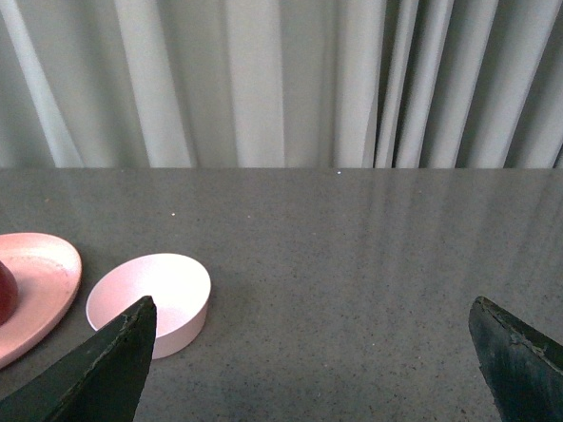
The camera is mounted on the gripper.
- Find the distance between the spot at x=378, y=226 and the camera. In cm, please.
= 56.1
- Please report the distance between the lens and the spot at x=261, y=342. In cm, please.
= 37.8
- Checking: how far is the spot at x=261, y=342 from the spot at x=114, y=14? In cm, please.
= 56.5
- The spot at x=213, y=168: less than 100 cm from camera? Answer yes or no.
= Yes
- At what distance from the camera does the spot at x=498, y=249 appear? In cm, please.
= 51.1
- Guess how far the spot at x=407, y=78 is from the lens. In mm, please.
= 637
